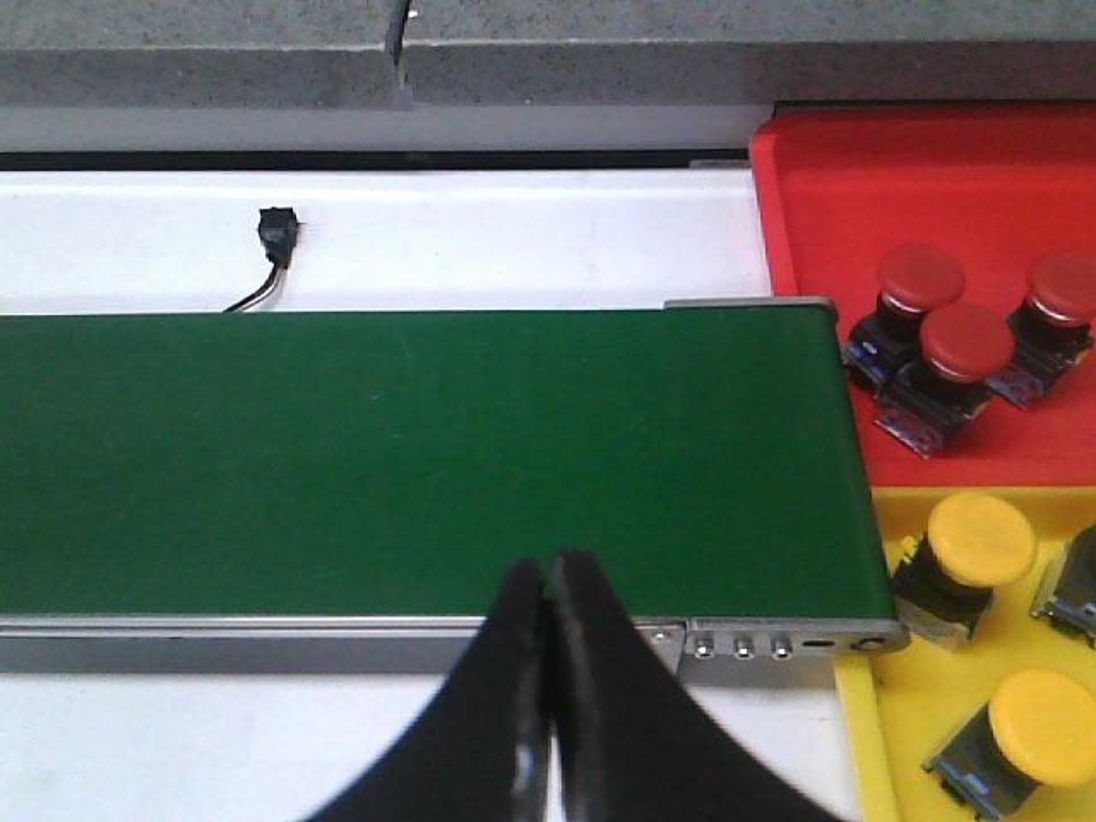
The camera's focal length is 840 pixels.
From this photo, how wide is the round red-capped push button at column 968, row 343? About 35 mm
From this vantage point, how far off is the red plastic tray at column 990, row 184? About 516 mm
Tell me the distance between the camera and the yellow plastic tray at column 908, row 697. About 354 mm
